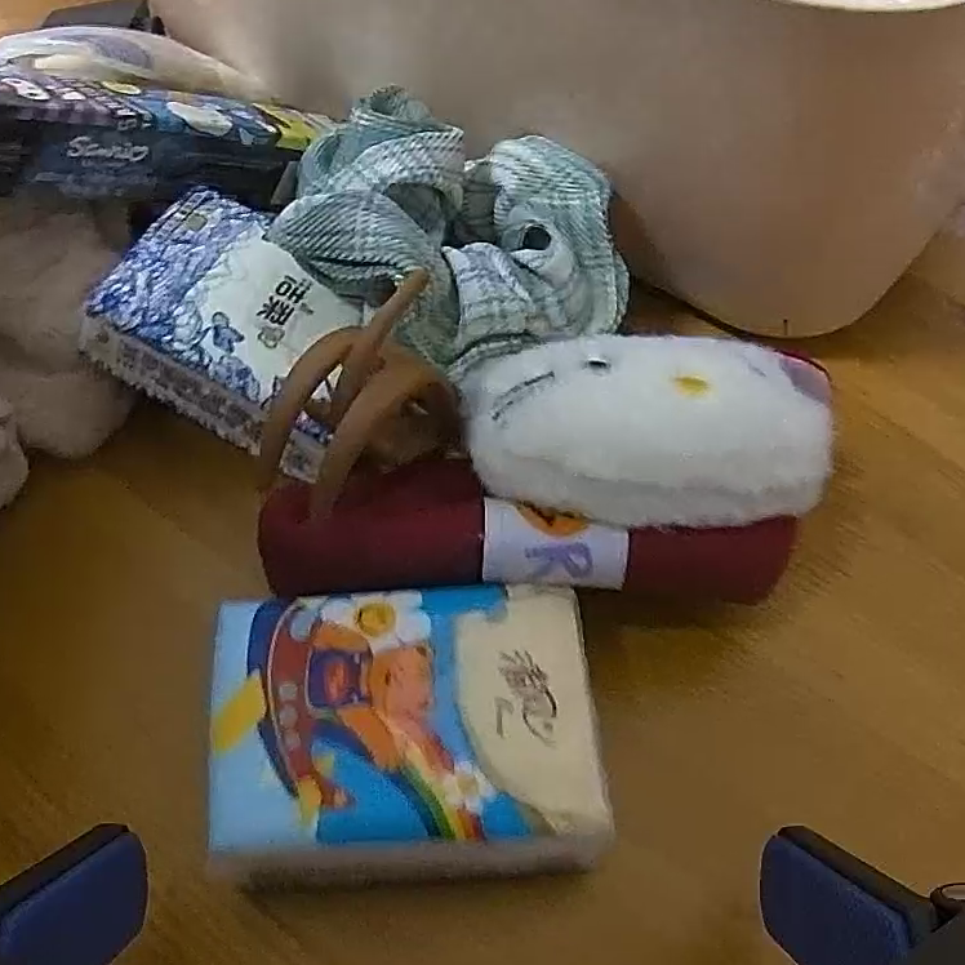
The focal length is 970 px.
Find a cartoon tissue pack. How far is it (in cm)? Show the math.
Pixel: (404, 733)
Opposite edges: (208, 744), (595, 725)
Span in the image = sqrt((595 - 208)^2 + (744 - 725)^2) = 387 px
Physical span ≈ 6.5 cm
Depth = focal length * physical span / span in the image = 970 * 6.5 / 387 = 16.3 cm
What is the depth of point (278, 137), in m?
0.215
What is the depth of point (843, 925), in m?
0.105
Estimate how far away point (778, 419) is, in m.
0.162
